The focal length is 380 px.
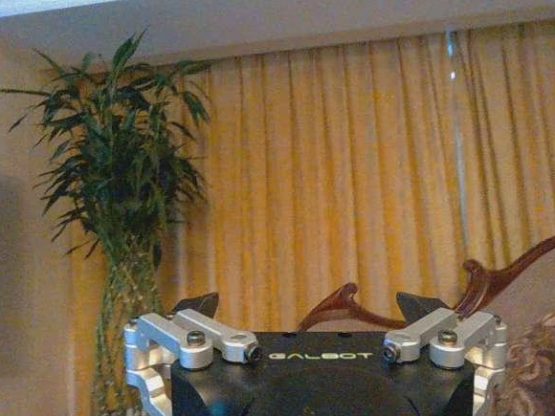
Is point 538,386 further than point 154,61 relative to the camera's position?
No

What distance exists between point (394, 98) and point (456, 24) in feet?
1.78

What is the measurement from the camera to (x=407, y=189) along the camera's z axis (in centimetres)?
224.7

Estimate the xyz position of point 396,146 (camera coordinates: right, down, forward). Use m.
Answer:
(0.727, -0.373, 2.280)

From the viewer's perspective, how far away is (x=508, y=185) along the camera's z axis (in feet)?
7.13

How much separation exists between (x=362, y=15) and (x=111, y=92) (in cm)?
134.6

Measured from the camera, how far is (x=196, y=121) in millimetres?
2162

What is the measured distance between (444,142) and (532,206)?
62.9 centimetres

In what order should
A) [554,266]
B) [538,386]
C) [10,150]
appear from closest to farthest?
[538,386], [554,266], [10,150]

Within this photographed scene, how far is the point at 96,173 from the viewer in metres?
1.68

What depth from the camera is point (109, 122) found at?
173.2 cm

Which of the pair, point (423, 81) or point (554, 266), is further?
point (423, 81)

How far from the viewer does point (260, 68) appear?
247.9 centimetres

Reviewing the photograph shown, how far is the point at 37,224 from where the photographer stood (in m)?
2.29

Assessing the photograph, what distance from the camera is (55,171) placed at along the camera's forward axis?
1.77 metres

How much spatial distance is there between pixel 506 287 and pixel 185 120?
2071 millimetres

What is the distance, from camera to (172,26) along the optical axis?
80.04 inches

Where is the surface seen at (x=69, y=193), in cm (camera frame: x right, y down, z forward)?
(-99.1, -6.8, 182.0)

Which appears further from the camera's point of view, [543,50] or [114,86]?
[543,50]

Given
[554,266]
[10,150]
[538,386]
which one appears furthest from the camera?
[10,150]

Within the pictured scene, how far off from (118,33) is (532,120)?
2.44 metres

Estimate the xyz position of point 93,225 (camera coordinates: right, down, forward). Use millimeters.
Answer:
(-856, 81, 1773)

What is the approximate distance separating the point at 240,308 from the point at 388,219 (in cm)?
106.1
